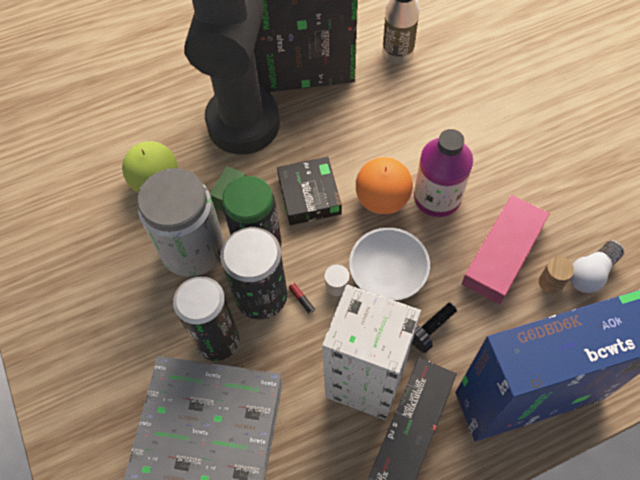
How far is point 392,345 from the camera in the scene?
0.631 metres

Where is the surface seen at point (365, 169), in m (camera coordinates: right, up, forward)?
(0.057, 0.089, 0.870)

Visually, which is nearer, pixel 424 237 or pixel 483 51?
pixel 424 237

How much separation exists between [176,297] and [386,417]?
26.9 centimetres

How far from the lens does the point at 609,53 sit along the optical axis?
1.024 meters

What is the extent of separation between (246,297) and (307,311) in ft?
0.305

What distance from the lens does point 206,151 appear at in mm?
960

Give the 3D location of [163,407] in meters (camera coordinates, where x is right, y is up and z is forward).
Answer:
(-0.173, -0.186, 0.764)

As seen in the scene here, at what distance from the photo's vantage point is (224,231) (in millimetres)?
901

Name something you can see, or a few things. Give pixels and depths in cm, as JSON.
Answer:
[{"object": "box", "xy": [551, 366], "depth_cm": 61.0}, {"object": "bolt", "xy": [431, 327], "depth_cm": 80.8}]

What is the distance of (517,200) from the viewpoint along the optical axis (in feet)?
2.881

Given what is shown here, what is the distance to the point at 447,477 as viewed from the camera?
754 mm

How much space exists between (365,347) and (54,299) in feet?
1.444

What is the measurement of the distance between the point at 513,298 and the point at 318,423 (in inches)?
11.16

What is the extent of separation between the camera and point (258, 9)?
2.659 ft

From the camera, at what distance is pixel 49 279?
0.875m

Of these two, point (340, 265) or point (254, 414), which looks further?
point (340, 265)

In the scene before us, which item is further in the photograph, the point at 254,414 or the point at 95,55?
the point at 95,55
